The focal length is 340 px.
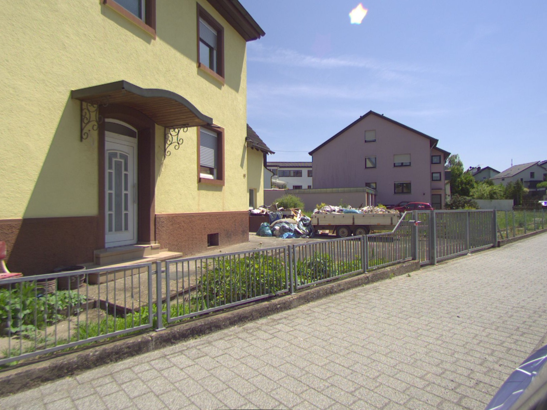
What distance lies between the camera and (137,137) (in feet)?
22.3

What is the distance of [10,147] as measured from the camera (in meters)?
4.31

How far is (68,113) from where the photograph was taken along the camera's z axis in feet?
16.7

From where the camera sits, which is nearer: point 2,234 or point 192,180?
point 2,234

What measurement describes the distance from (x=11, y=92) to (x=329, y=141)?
37691 mm

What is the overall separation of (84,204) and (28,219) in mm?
950

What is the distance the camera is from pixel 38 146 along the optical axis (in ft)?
15.3

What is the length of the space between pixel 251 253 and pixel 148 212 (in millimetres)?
2764

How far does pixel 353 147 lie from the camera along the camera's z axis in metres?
39.2

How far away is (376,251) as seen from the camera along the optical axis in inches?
274

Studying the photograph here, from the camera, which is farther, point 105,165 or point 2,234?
point 105,165

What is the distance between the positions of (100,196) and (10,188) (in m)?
1.42

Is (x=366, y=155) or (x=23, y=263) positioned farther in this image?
(x=366, y=155)

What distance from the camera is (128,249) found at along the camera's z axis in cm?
602

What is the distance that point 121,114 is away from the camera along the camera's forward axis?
6148mm

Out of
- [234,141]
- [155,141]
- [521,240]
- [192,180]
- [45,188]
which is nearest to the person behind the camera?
[45,188]

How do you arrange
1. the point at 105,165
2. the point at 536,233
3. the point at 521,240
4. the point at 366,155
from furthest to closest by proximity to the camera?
the point at 366,155 → the point at 536,233 → the point at 521,240 → the point at 105,165

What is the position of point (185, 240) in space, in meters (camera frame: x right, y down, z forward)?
(-2.04, 0.78, 7.78)

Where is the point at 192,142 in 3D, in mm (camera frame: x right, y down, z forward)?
(-1969, -1471, 8168)

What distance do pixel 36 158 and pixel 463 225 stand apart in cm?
1030

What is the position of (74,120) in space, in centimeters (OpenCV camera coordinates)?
(-315, -128, 516)

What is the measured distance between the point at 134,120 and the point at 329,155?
35.3 metres

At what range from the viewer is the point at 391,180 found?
3770cm
